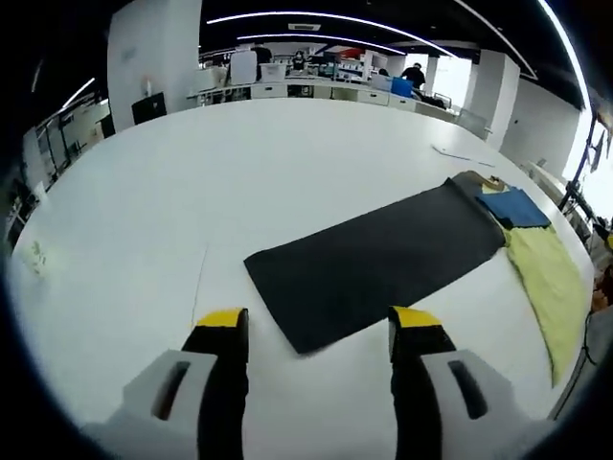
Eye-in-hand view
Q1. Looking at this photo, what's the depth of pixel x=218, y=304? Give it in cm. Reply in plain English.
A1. That's 13.0cm.

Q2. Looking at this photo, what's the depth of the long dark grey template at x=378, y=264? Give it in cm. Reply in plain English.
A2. That's 16.7cm.

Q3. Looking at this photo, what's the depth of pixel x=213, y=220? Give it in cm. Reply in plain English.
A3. That's 19.3cm.

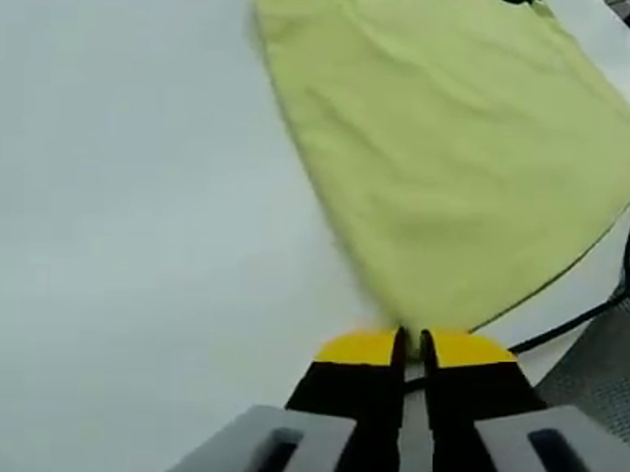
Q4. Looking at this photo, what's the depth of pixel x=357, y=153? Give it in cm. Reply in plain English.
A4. That's 15.2cm.

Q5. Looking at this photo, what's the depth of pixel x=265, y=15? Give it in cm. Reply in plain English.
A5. That's 17.4cm.

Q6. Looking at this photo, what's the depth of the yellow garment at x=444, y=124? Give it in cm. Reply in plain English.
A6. That's 16.9cm.

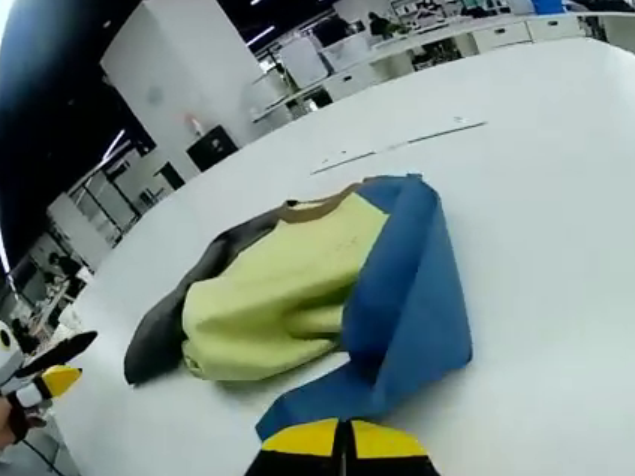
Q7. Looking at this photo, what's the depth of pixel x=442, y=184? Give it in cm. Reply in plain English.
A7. That's 30.1cm.

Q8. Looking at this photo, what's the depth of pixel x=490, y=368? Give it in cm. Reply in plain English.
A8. That's 14.0cm.

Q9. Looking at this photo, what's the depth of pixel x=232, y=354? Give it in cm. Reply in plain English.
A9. That's 20.9cm.

